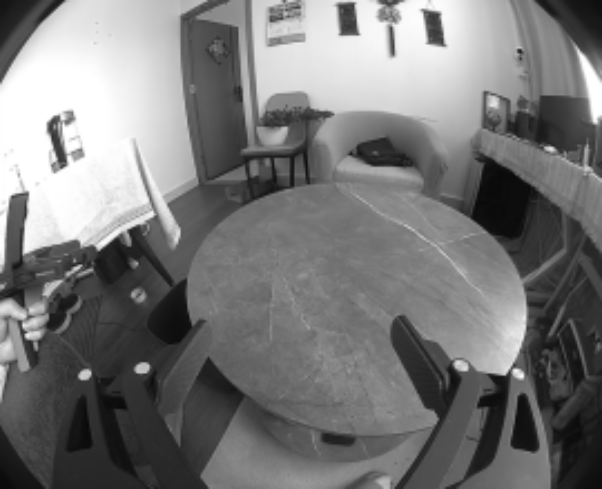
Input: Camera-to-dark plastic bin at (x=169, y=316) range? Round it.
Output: The camera is 2 feet from the dark plastic bin at (x=169, y=316).
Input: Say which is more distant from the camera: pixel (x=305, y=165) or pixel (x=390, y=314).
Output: The farther one is pixel (x=305, y=165).
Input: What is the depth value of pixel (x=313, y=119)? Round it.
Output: Approximately 4 feet.
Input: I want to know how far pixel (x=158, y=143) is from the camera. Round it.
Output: 6 feet or so.
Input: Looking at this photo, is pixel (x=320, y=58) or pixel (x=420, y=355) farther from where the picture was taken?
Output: The more distant is pixel (x=320, y=58).
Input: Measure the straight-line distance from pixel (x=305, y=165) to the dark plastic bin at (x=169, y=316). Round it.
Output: Looks like 5 feet.
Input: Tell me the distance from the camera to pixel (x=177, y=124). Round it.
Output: Maybe 6 feet.
